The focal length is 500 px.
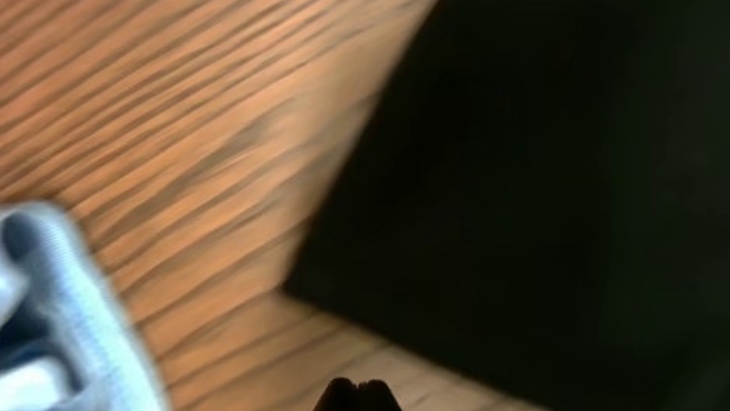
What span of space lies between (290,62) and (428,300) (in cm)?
7.0

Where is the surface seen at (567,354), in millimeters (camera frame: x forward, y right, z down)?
(131, 53, 39)

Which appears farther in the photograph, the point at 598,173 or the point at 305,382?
the point at 305,382

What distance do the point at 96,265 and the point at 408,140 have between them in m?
0.094

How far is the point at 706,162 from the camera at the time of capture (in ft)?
0.381

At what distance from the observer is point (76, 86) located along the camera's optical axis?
0.127 m

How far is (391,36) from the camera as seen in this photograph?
0.384ft

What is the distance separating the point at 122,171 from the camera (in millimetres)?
131

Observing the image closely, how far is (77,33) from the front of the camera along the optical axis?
4.86 inches

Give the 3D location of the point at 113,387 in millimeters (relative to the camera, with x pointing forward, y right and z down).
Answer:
(146, -75, 54)

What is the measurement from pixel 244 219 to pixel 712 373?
0.419 feet

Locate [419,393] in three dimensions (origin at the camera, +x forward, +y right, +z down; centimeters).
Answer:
(13.8, 1.5, 5.3)

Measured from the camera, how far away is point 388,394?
83 mm

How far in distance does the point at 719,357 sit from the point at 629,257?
3.7 centimetres

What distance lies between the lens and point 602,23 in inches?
4.39

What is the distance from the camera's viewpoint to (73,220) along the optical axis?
0.136 metres

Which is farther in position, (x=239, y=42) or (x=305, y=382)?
(x=305, y=382)

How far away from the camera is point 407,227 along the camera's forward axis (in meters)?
0.127

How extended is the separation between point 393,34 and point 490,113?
0.029 m

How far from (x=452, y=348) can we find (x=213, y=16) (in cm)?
10.4
